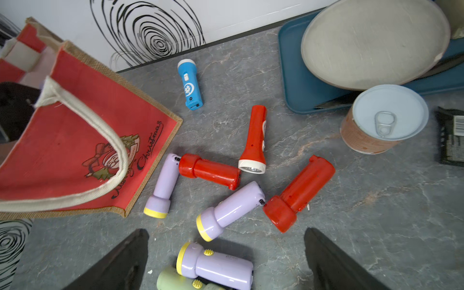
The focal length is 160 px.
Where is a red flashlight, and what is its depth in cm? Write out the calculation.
Pixel: (298, 193)
Endpoints: (272, 221), (329, 162)
Apparent size = √((329 − 272)² + (221 − 162)²) = 82 px
Physical size ≈ 11.9 cm
Depth = focal length × physical size / apparent size = 160 × 11.9 / 82 = 23.2 cm
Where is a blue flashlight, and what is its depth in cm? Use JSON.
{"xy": [189, 84], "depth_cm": 38.9}
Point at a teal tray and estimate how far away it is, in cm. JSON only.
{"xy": [296, 82], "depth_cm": 32.6}
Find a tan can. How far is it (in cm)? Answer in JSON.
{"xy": [384, 120], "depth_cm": 20.9}
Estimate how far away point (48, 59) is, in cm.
30.3
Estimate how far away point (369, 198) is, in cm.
23.9
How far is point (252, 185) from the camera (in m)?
0.27
